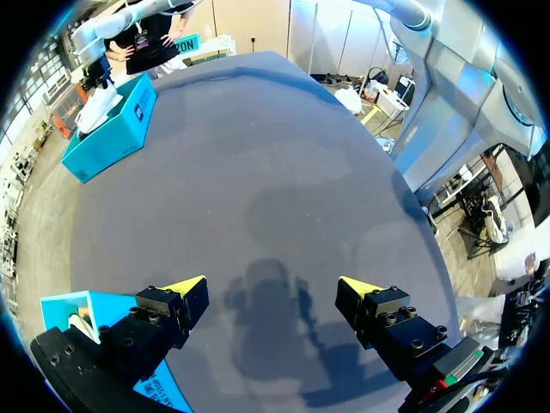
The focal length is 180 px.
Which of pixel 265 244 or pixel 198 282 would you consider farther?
pixel 265 244

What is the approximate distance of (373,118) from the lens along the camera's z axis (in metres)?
1.706

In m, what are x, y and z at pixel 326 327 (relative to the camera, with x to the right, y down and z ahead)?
(0.088, 0.192, 0.245)

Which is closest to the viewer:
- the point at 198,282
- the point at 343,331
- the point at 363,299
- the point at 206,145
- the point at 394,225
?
the point at 363,299

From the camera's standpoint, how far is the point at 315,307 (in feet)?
0.854

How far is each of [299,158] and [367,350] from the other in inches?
16.35

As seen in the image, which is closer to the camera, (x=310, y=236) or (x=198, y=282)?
(x=198, y=282)

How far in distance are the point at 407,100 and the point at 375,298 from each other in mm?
2676

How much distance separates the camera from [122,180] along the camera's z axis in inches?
14.24

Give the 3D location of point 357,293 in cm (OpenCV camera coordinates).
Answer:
(4.5, 4.5, 8.3)

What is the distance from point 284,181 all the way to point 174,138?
33.1 centimetres

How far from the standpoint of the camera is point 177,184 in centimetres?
35.4

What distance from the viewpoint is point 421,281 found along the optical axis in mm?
268

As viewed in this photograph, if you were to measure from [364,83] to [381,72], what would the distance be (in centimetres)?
37.1

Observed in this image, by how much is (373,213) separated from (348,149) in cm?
17.6

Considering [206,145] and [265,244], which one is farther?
[206,145]

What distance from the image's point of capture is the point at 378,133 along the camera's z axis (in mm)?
1554

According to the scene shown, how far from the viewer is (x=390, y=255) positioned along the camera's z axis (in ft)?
0.970

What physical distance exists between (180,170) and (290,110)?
34.4 centimetres

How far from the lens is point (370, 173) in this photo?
37.7 centimetres

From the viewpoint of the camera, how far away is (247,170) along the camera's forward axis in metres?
0.370

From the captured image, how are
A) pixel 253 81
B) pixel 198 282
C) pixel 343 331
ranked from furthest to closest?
1. pixel 253 81
2. pixel 343 331
3. pixel 198 282

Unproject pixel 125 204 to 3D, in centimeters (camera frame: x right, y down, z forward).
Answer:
(-35.9, -1.5, 33.2)
